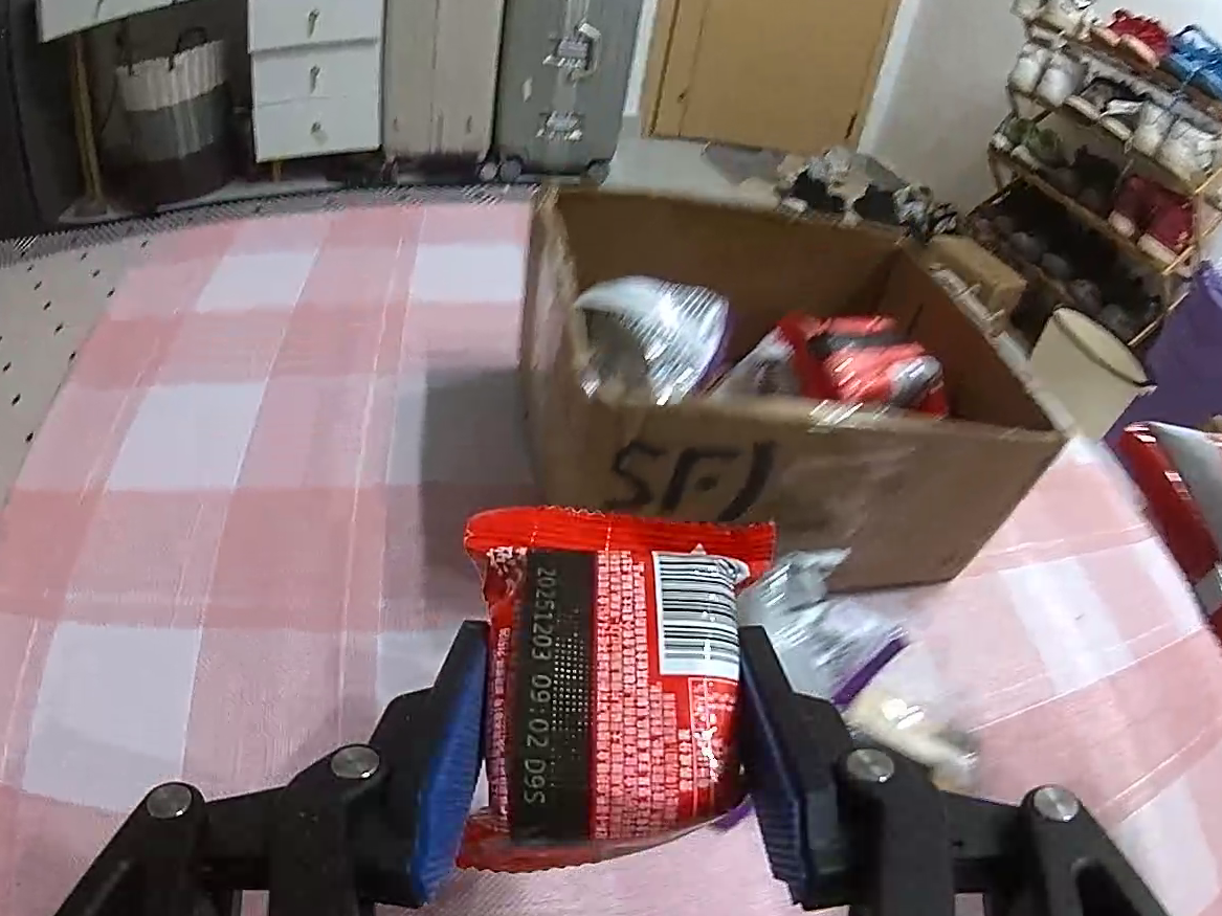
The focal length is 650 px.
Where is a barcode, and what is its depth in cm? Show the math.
Position in the image: (691, 585)
Edge pixels: (657, 618), (737, 614)
Span in the image = √((737 − 657)² + (618 − 614)²) = 80 px
Physical span ≈ 1.5 cm
Distance = focal length × physical span / span in the image = 650 × 1.5 / 80 = 12.2 cm
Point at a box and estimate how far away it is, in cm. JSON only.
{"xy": [912, 491], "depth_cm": 20.8}
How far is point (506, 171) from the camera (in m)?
1.639
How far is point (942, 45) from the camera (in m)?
1.863
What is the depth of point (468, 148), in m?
1.581
